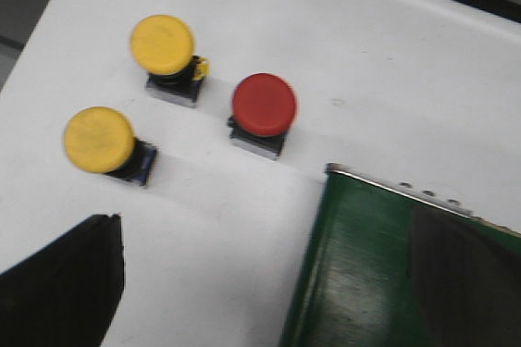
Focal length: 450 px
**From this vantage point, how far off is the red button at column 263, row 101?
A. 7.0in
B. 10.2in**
B

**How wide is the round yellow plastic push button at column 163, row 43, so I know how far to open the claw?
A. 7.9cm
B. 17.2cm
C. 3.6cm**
C

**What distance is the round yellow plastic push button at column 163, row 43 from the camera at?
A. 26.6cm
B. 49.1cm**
A

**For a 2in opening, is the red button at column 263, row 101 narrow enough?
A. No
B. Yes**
B

